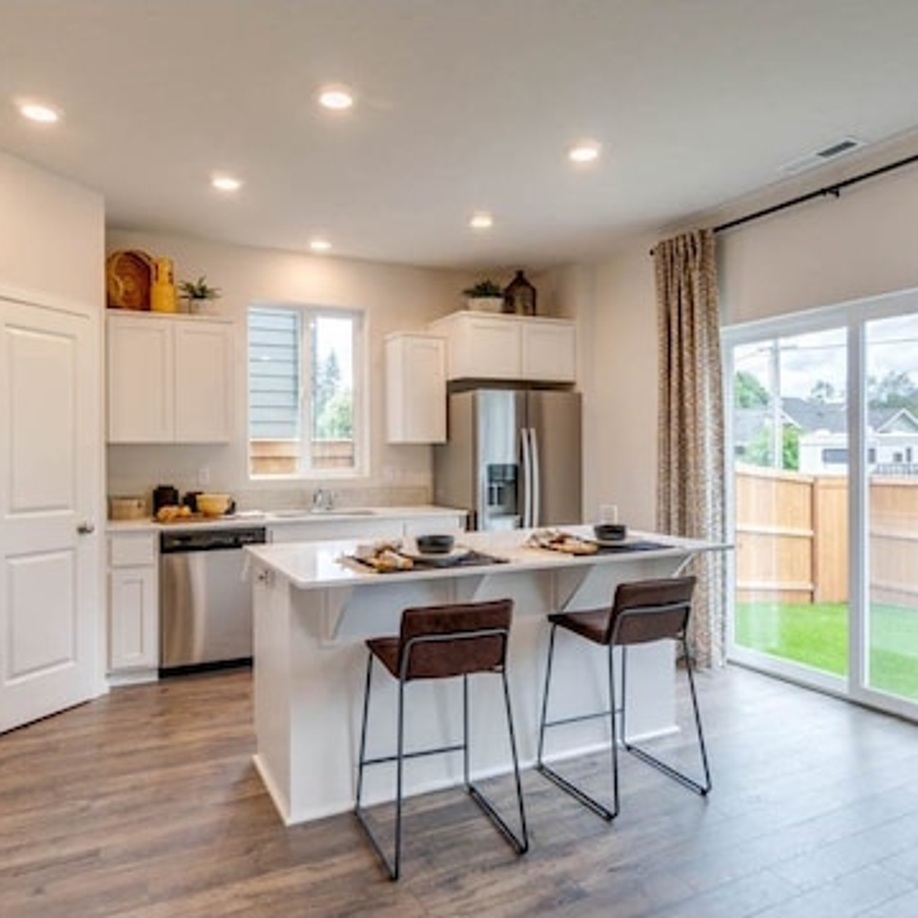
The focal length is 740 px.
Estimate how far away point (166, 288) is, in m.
4.727
